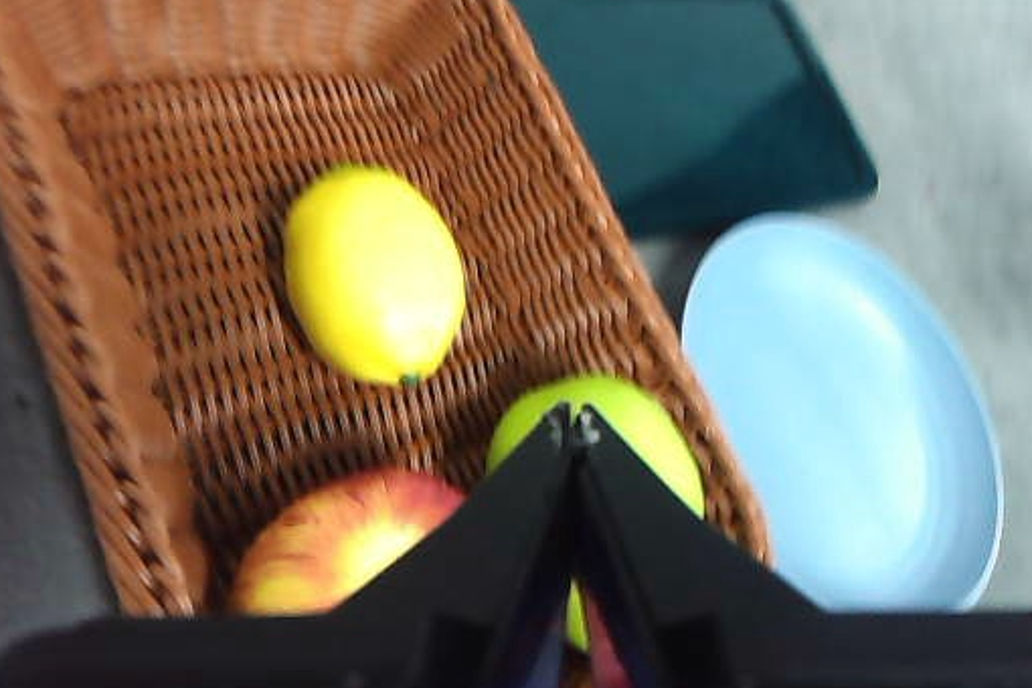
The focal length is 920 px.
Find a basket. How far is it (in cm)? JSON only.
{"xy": [33, 197], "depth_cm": 24.5}
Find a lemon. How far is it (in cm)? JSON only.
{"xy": [373, 272], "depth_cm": 28.9}
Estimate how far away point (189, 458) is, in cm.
28.3
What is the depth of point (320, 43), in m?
0.374
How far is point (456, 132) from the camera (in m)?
0.379
